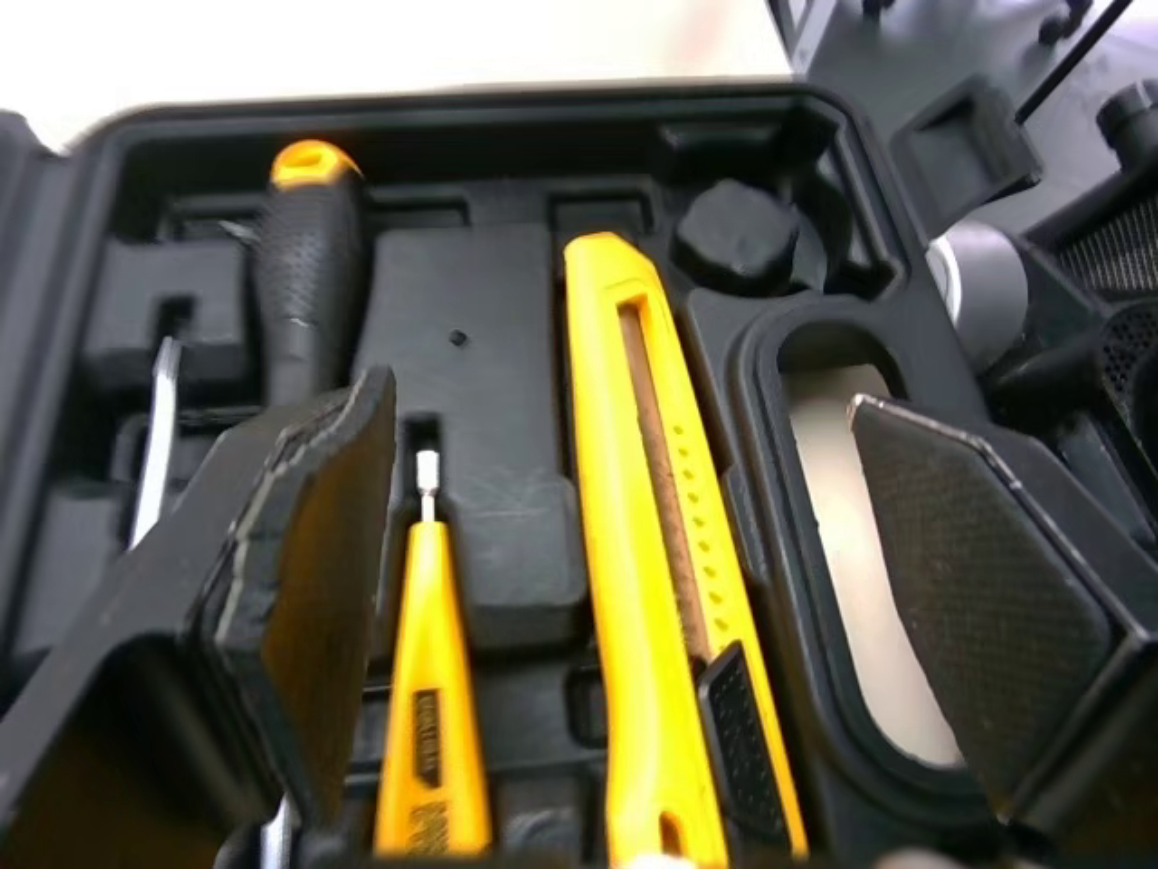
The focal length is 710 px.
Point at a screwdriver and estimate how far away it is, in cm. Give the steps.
Location: (308, 252)
Endpoints: (254, 272), (368, 272)
Span in pixels = 368 - 254 = 114 px
Physical span ~ 2.4 cm
Distance = focal length * physical span / span in pixels = 710 * 2.4 / 114 = 14.9 cm
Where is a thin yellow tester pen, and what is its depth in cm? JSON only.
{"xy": [427, 688], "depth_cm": 12.0}
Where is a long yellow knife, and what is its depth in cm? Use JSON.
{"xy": [659, 527], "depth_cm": 13.0}
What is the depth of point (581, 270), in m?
0.15
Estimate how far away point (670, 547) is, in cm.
13.1
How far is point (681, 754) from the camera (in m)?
0.11
